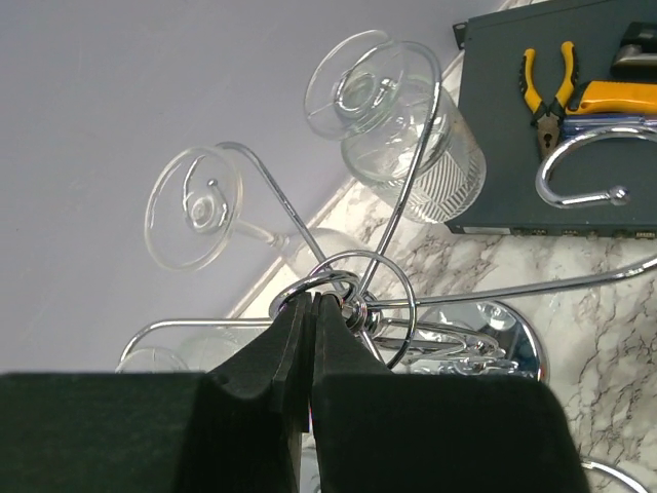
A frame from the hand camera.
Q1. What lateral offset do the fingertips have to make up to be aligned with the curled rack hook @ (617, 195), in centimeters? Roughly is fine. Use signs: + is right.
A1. +28

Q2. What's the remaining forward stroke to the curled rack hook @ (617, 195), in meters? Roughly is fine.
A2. 0.20

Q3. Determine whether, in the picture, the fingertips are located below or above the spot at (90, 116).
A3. below

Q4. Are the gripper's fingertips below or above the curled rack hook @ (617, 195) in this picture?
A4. below

